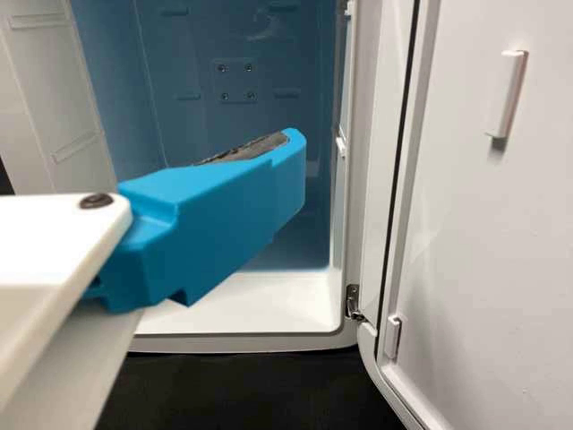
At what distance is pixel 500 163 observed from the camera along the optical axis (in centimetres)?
17.2

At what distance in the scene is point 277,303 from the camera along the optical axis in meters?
0.37

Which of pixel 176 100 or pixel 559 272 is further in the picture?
pixel 176 100

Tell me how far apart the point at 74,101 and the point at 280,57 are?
0.704ft

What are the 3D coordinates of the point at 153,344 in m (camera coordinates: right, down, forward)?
(-0.116, 0.116, 0.353)

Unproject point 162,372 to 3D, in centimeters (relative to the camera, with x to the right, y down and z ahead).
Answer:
(-10.6, 13.8, 34.6)

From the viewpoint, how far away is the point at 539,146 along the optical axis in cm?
15.5

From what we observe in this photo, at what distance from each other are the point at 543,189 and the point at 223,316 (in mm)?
279

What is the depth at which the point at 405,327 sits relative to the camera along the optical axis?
26.7 centimetres

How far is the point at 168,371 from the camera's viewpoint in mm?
346

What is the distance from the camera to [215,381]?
334mm

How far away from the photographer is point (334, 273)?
36.5cm

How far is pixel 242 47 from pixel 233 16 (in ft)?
0.10

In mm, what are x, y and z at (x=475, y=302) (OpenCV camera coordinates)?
(100, 45, 203)

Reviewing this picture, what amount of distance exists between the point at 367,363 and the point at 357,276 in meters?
0.07

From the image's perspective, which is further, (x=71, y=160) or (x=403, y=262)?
(x=71, y=160)

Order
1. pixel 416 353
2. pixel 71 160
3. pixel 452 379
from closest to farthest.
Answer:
pixel 452 379
pixel 416 353
pixel 71 160

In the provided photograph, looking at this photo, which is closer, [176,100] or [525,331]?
[525,331]

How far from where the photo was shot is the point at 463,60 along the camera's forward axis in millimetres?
178

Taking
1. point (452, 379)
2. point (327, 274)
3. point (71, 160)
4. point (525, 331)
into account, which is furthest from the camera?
point (327, 274)

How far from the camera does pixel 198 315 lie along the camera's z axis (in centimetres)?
36.3

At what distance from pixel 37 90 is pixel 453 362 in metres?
0.32

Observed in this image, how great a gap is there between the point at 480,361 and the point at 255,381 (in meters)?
0.19
